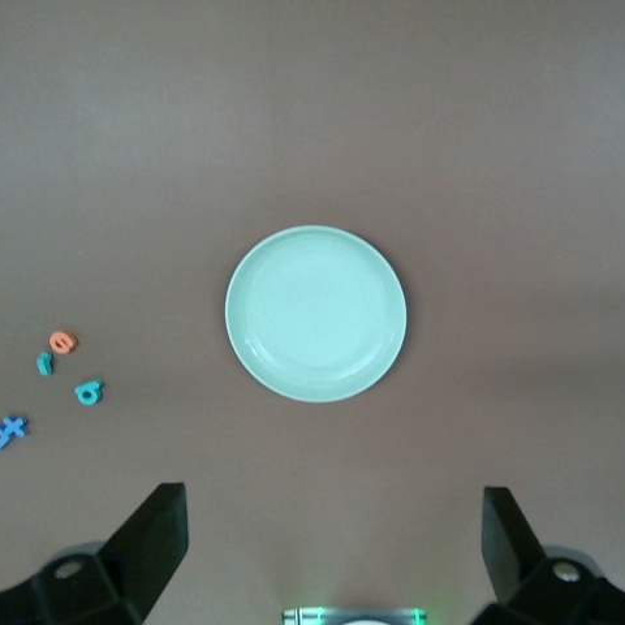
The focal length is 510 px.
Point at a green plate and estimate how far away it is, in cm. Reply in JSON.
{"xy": [317, 315], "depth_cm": 57.3}
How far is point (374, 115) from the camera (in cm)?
52.4
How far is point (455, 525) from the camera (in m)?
0.645
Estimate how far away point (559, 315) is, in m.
0.573
